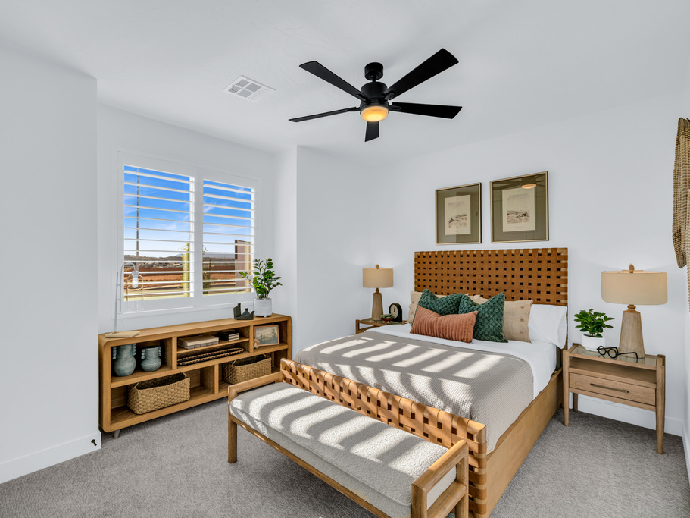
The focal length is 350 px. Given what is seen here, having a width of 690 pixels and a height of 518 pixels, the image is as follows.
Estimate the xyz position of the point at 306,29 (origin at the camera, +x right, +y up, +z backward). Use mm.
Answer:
(-226, 1327, -2040)

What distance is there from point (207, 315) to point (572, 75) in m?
3.82

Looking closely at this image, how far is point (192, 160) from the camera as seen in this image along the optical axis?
3632 mm

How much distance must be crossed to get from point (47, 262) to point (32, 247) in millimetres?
122

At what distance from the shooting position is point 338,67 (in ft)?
7.98

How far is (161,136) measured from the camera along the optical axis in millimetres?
3397

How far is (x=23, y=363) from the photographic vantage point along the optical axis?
2248mm

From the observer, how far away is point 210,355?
3363 millimetres

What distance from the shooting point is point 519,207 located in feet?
12.0

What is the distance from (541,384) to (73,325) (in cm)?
343

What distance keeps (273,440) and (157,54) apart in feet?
8.31

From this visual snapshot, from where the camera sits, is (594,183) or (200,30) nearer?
(200,30)

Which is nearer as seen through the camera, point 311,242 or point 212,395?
point 212,395

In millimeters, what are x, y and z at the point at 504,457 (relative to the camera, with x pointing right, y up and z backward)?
(925, -1151, -2054)

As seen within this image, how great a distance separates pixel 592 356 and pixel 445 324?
1.15m

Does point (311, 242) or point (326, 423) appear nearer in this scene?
point (326, 423)

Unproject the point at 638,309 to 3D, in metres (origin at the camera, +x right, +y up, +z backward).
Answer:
(2.45, -0.42, -2.98)

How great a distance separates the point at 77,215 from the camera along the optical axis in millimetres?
2488

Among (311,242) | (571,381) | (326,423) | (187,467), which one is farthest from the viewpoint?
(311,242)

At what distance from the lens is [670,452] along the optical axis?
8.29 feet

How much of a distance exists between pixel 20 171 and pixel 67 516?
208cm

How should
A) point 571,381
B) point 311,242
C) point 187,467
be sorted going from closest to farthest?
point 187,467 → point 571,381 → point 311,242

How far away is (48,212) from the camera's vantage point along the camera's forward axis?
7.73ft
